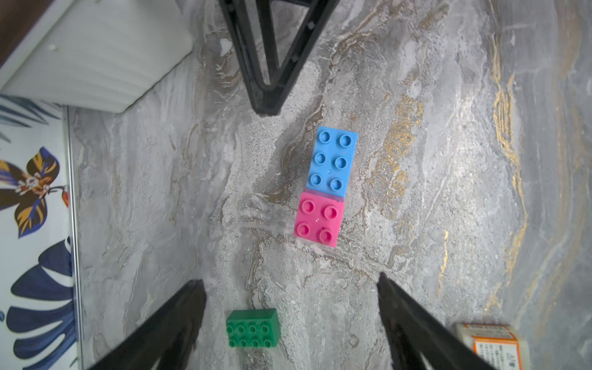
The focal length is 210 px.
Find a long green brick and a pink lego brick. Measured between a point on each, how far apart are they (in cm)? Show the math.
Long green brick: pixel (251, 325), depth ≈ 24.9 cm
Pink lego brick: pixel (319, 215), depth ≈ 14.4 cm
Gap in the image plane ≈ 15.9 cm
Depth gap = 24.9 − 14.4 = 10.5 cm
Total distance = √(gap in the image plane² + depth gap²) = √(15.9² + 10.5²) = 19.1 cm
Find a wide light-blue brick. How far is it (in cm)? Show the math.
Position in the image: (336, 141)
Edges: (312, 157), (351, 165)
Size in pixels = √((351 − 312)² + (165 − 157)²) = 40 px
Physical size ≈ 2.9 cm
Distance = focal length × physical size ÷ size in pixels = 210 × 2.9 ÷ 40 = 15.2 cm
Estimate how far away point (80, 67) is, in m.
0.203
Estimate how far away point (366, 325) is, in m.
0.236
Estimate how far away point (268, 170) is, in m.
0.257
